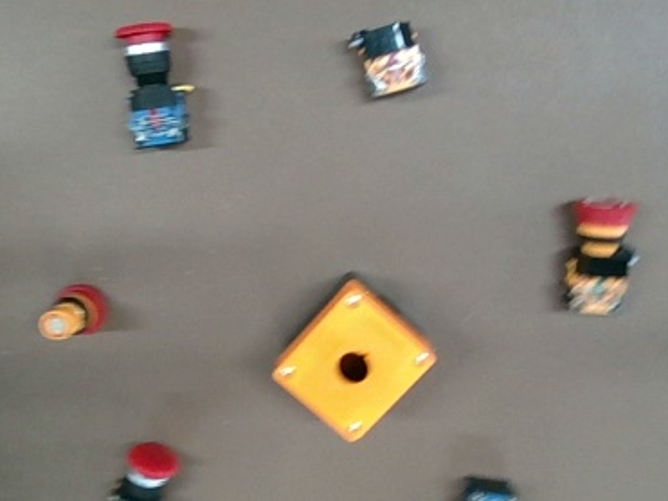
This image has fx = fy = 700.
range to point (105, 456): 20.8 in
Distance (point (155, 53), point (134, 426)): 10.8 in
point (74, 179) z-depth: 19.3 in
estimated depth of point (56, 98): 19.0 in
camera depth of point (31, 426): 20.7 in
point (265, 363) depth: 20.1 in
point (155, 53) depth value: 17.7 in
